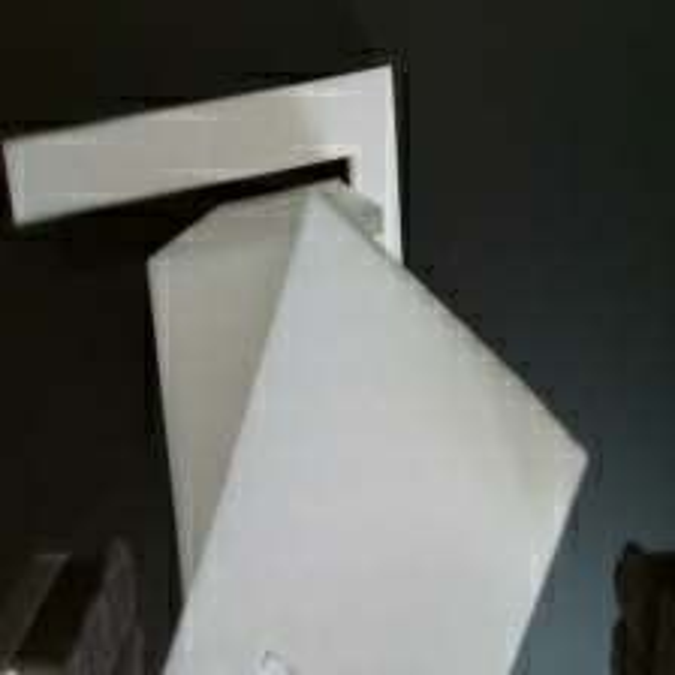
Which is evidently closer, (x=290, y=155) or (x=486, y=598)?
(x=486, y=598)

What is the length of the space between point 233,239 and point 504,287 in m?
0.184

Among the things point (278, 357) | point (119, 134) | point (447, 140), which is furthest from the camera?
point (447, 140)

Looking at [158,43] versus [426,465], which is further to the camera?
[158,43]

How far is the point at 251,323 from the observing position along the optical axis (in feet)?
0.382

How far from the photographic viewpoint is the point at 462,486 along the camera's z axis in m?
0.091

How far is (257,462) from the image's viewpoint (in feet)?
0.292

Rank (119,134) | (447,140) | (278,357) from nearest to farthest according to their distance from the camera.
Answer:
(278,357) < (119,134) < (447,140)

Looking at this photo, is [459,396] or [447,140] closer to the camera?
[459,396]

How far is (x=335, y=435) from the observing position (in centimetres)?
8.9

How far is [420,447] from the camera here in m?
0.090

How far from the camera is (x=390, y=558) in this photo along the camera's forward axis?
0.092 metres

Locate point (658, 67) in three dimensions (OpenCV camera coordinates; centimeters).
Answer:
(16.9, -8.0, 25.5)

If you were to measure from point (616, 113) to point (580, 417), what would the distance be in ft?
0.315

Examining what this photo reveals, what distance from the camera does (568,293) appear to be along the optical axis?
26.5 centimetres

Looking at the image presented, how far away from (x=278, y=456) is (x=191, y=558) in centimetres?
4.6

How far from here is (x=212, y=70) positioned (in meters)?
0.234

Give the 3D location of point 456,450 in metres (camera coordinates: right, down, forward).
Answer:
(0.022, 0.013, 0.090)

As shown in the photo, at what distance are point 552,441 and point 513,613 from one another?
2.0 centimetres

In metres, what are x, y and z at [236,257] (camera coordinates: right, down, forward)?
(-0.026, -0.010, 0.115)

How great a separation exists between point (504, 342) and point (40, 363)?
24.4 centimetres

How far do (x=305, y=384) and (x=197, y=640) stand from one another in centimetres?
3.5

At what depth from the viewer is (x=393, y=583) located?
9.3cm
